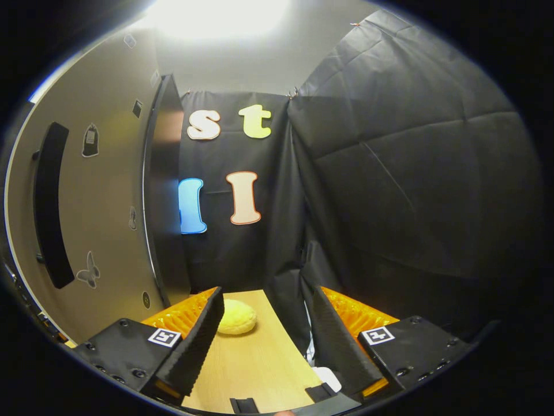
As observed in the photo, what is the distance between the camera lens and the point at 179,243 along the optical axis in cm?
58.8

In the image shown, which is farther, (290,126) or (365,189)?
(290,126)

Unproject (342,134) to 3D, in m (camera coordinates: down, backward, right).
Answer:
(-0.296, -0.580, 0.235)

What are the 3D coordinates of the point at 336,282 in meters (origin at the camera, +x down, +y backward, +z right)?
(0.404, -0.789, 0.292)

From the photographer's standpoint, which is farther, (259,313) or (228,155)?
(228,155)

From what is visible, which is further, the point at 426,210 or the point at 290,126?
the point at 290,126

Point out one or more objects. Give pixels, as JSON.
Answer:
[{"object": "cabinet door", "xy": [93, 219]}, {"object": "long dark handle", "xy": [49, 205]}]

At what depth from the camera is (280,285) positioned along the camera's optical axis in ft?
3.198

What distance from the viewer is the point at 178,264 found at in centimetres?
52.7

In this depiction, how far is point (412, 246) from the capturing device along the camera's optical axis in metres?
0.358

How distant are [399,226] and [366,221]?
140 mm

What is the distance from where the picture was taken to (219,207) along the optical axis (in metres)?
0.903

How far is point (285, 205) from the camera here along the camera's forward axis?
1.019 metres

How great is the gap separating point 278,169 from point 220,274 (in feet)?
2.417

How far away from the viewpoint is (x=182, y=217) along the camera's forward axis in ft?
2.612

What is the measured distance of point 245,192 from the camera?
0.955 meters

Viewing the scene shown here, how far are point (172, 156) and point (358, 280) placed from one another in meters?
0.828

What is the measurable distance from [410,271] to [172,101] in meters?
0.876
